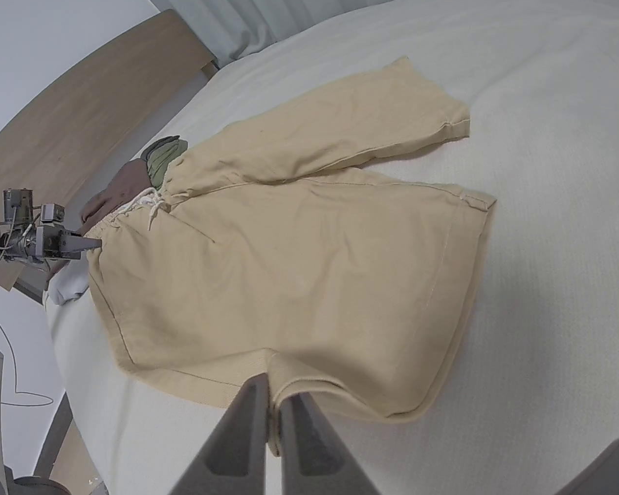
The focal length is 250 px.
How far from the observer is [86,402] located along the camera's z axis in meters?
0.21

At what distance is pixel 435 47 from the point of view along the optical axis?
32.2 centimetres

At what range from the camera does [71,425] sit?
2.219 ft

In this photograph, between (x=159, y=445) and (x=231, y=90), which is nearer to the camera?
(x=159, y=445)

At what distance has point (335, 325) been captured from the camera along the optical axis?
151 millimetres

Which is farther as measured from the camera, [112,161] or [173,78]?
[173,78]

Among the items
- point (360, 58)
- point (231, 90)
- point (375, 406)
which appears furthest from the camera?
point (231, 90)

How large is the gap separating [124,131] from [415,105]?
1.13 metres

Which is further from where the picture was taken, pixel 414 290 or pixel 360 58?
pixel 360 58

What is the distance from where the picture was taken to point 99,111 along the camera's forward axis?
0.74 meters

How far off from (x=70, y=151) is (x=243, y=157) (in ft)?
3.12

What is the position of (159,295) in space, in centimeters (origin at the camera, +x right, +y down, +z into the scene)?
(-16.1, 5.3, 24.0)

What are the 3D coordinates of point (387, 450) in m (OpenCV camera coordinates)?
(0.043, 0.102, 0.107)

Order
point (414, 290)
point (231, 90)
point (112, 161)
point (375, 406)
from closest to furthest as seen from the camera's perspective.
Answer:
point (375, 406) → point (414, 290) → point (231, 90) → point (112, 161)

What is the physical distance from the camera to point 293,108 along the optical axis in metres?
0.33

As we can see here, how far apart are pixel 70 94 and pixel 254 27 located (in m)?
0.91

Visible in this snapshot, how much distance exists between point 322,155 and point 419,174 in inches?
3.61

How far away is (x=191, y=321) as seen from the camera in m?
0.20

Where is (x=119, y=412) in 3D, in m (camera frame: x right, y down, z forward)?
(-0.189, 0.172, 0.185)

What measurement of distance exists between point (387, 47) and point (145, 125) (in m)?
1.04

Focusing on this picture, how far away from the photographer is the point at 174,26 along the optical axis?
933 mm

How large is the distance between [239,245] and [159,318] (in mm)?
112

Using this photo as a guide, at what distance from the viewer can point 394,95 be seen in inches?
10.10
